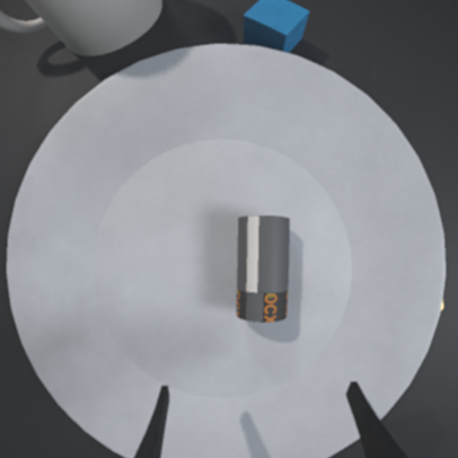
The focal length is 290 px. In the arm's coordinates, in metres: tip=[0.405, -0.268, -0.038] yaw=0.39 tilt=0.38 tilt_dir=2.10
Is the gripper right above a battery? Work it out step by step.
Battery: at (263, 267)
Going straight down, the gripper lands at: (254, 346)
Offset right in the image ≈ 0.001 m
Offset up in the image ≈ 0.047 m
Image right, in the arm's axes = (cos(yaw), sin(yaw)) = (cos(0.39), sin(0.39)) = (0.925, 0.380)
Image up, in the arm's axes = (-sin(yaw), cos(yaw)) = (-0.380, 0.925)
Move = offset right × image right + offset up × image up = 0.001 × (0.925, 0.380) + 0.047 × (-0.380, 0.925) = (-0.017, 0.044) m
Goal = tip + move = (0.405, -0.268) + (-0.017, 0.044) = (0.388, -0.224) m
Length of the move = √((-0.017)² + 0.044²) = 0.047 m
Lined up (within 0.02 m)? 0.047 ≥ 0.02, so no
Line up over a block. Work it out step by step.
Block: at (274, 24)
Going straight down, the gripper lands at: (254, 346)
Offset right in the image ≈ 0.010 m
Offset up in the image ≈ 0.185 m
Image right, in the arm's axes = (cos(yaw), sin(yaw)) = (cos(0.39), sin(0.39)) = (0.925, 0.380)
Image up, in the arm's axes = (-sin(yaw), cos(yaw)) = (-0.380, 0.925)
Move = offset right × image right + offset up × image up = 0.010 × (0.925, 0.380) + 0.185 × (-0.380, 0.925) = (-0.061, 0.175) m
Goal = tip + move = (0.405, -0.268) + (-0.061, 0.175) = (0.344, -0.093) m
Length of the move = √((-0.061)² + 0.175²) = 0.185 m
Already lined up (within 0.02 m)? 0.185 ≥ 0.02, so no
